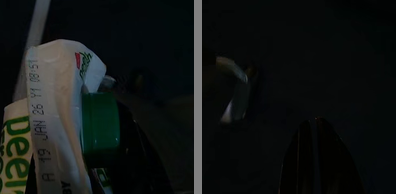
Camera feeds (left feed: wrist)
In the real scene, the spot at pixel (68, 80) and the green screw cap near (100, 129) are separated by 0.019 m, point to point.
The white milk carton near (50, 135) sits 0.066 m from the camera.
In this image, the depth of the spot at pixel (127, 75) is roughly 0.664 m.
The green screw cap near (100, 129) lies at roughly 0.075 m from the camera.
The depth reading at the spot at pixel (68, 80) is 0.076 m.
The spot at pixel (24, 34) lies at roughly 0.553 m from the camera.
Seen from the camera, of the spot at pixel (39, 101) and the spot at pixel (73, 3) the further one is the spot at pixel (73, 3).
